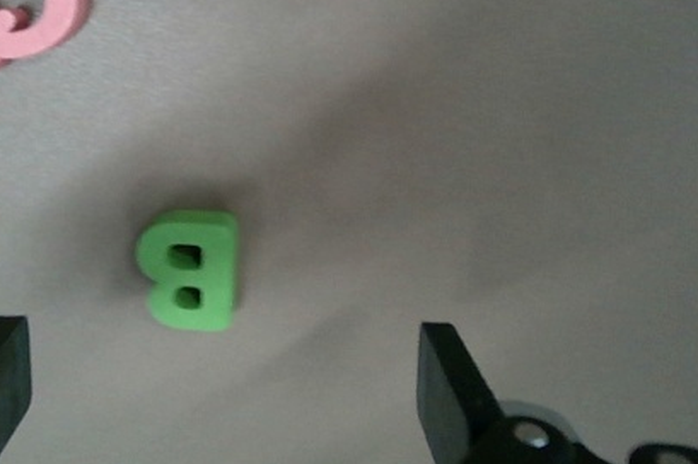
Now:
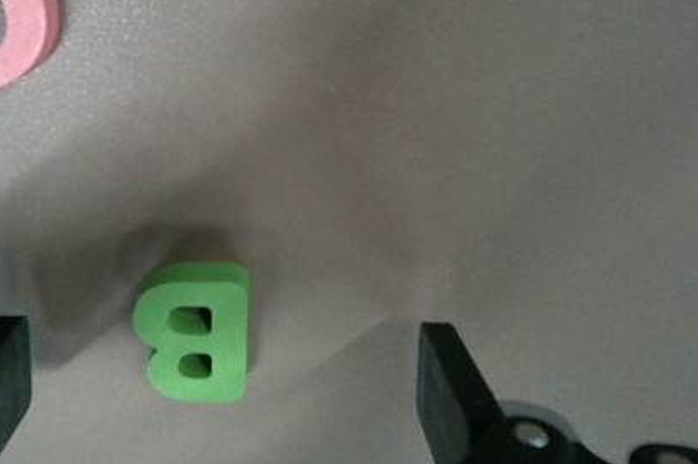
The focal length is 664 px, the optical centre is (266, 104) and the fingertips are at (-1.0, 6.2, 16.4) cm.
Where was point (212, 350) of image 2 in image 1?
[201, 285]
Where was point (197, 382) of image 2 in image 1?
[189, 313]
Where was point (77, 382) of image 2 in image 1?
[90, 311]
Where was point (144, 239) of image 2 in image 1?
[150, 187]
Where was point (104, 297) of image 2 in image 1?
[115, 236]
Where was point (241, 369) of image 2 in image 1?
[227, 302]
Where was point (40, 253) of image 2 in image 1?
[65, 196]
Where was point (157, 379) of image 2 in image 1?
[156, 308]
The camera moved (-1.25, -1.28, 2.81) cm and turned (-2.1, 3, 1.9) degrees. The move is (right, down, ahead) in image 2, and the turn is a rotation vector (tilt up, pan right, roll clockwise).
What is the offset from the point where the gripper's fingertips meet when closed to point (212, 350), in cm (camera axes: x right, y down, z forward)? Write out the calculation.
Same point in image 1: (201, 285)
Lens distortion: small
Corrected for the turn = (201, 285) rotated by (2.1, -3, -1.9) degrees = (172, 263)
Parallax in y = 263 − 350 = -87 px
Pixels from centre = 263 − 104 = 159 px
Depth = (focal length × move down − pixels from centre × move ahead) ÷ parallax = (664 × (-1.28) − 159 × 2.81) ÷ (-87) = (-849.92 − 446.79) ÷ (-87) = -1296.71 ÷ (-87) = 14.9 cm
Right of the camera = (x − centre x) × depth ÷ focal length = (212 − 266) × 14.9 ÷ 664 = -1.2 cm
Down from the camera = (y − centre y) × depth ÷ focal length = (350 − 104) × 14.9 ÷ 664 = 5.5 cm
Offset = (right, down, depth) − fingertips = (-1.2, 5.5, 14.9) − (-1.0, 6.2, 16.4) = (-0.2, -0.7, -1.5) cm
If I closed now, would that point be between the fingertips? yes
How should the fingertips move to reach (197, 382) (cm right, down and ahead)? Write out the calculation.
Same point in image 1: (189, 313)
Lens distortion: small
Corrected for the turn = (189, 313) rotated by (2.1, -3, -1.9) degrees = (161, 291)
Parallax in y = 291 − 382 = -91 px
Pixels from centre = 291 − 104 = 187 px
Depth = (focal length × move down − pixels from centre × move ahead) ÷ parallax = (664 × (-1.28) − 187 × 2.81) ÷ (-91) = (-849.92 − 525.47) ÷ (-91) = -1375.39 ÷ (-91) = 15.1 cm
Right of the camera = (x − centre x) × depth ÷ focal length = (197 − 266) × 15.1 ÷ 664 = -1.6 cm
Down from the camera = (y − centre y) × depth ÷ focal length = (382 − 104) × 15.1 ÷ 664 = 6.3 cm
Offset = (right, down, depth) − fingertips = (-1.6, 6.3, 15.1) − (-1.0, 6.2, 16.4) = (-0.6, 0.1, -1.3) cm
If I closed now, would that point be between the fingertips? yes
